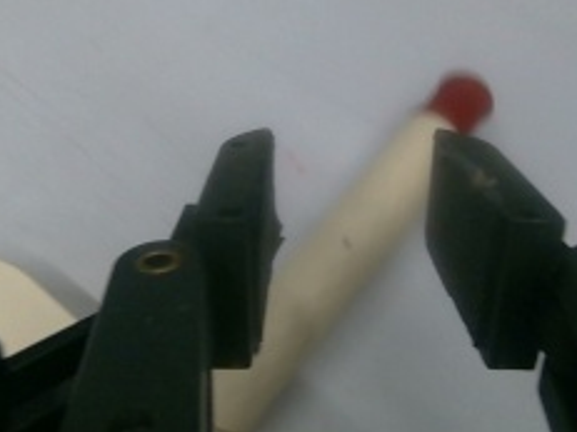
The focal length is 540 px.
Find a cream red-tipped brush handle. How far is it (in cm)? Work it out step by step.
Pixel: (338, 258)
Opposite edges: (311, 235), (366, 278)
Apparent span = √((366 − 311)² + (278 − 235)²) = 70 px
Physical span ≈ 2.2 cm
Distance = focal length × physical span ÷ apparent span = 540 × 2.2 ÷ 70 = 17.0 cm
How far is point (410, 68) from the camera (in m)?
0.230
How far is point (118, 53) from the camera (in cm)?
20.9
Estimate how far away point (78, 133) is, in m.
0.186
